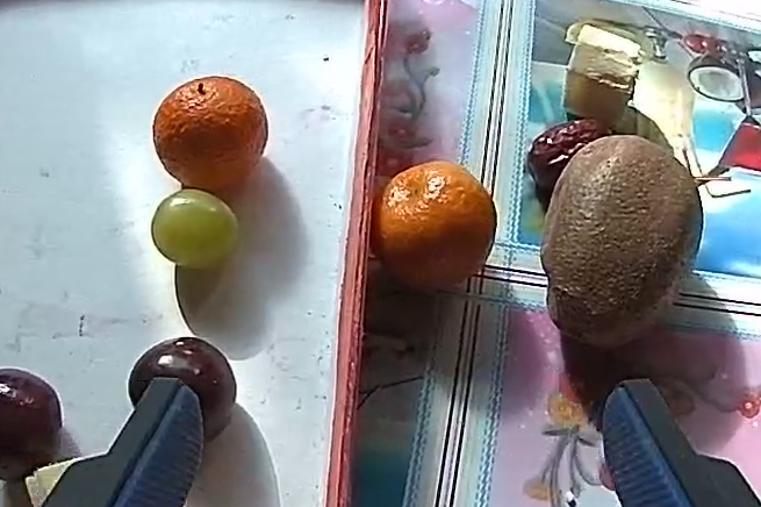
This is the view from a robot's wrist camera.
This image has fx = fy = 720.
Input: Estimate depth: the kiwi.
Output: Roughly 7.1 inches.
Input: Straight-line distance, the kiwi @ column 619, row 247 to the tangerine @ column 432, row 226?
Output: Roughly 1.9 inches.
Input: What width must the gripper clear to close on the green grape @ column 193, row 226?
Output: Roughly 1.0 inches.
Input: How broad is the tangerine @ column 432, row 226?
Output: Roughly 1.3 inches.
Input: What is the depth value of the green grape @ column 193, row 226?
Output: Roughly 7.6 inches.
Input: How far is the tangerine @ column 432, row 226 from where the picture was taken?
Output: Roughly 7.4 inches.
